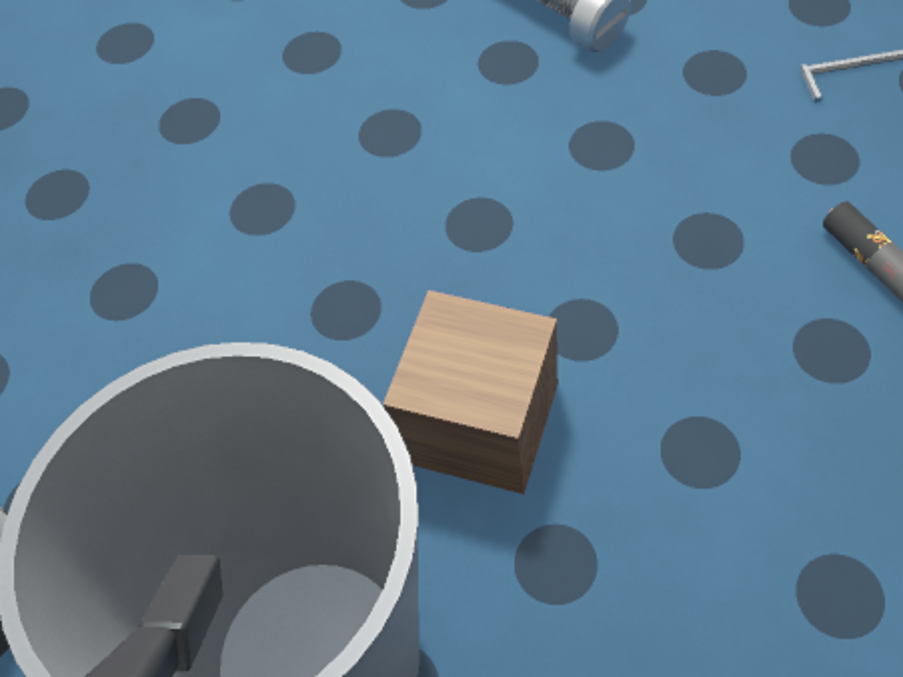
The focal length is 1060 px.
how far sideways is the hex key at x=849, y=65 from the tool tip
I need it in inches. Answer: right: 4.2 in
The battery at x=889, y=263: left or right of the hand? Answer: right
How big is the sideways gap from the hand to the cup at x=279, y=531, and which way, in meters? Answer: left: 0.063 m
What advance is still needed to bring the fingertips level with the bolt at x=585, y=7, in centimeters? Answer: about 24.6 cm
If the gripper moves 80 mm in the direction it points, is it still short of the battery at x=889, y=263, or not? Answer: yes
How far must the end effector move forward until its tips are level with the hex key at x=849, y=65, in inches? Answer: about 9.6 in
